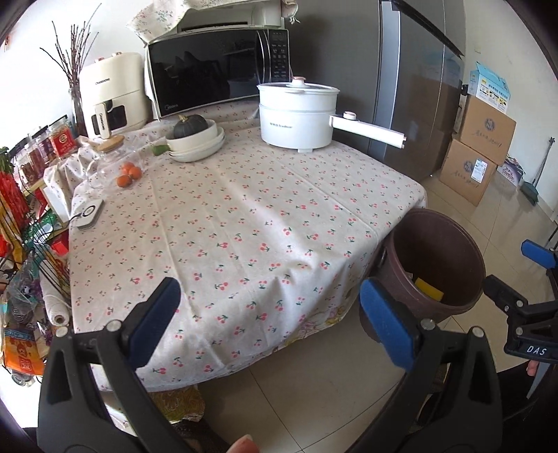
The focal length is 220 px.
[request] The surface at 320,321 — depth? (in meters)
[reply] 0.382 meters, roughly.
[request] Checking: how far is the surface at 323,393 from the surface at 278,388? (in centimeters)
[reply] 11.1 centimeters or so.
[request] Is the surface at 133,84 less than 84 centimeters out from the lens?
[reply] yes
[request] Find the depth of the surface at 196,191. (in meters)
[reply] The depth is 0.443 meters.
